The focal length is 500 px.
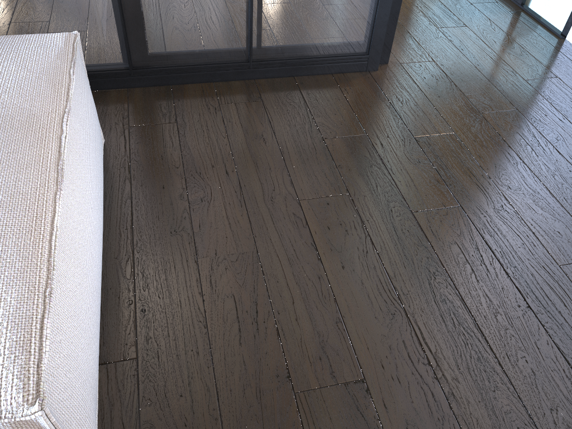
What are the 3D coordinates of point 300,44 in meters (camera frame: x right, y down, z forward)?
(0.05, -0.62, 1.78)

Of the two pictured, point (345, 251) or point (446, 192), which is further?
point (446, 192)

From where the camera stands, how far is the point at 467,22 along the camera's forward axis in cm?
229

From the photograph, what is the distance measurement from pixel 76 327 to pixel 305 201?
2.45 feet

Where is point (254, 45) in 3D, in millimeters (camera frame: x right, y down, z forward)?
(-111, -607, 1745)

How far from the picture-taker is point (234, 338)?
1.07m

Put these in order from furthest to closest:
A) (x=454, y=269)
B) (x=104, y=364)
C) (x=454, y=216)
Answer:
(x=454, y=216) > (x=454, y=269) > (x=104, y=364)

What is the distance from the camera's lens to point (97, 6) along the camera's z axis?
1533 millimetres

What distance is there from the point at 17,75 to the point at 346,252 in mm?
855

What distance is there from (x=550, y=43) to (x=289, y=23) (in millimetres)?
1251

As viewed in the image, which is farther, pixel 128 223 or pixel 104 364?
pixel 128 223

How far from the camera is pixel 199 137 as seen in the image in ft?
5.12

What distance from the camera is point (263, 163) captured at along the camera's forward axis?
4.89ft

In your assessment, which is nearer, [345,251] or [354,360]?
[354,360]

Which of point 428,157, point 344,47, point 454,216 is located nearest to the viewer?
point 454,216

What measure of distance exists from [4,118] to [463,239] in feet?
3.62

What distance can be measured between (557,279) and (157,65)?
140 cm

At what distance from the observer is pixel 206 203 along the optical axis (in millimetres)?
1355

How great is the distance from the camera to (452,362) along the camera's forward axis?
1061mm

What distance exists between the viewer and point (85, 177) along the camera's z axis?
1.02 metres

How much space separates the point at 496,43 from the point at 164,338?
6.24 feet

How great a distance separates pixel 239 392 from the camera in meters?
0.99

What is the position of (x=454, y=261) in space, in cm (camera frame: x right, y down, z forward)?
(43, 11, 126)
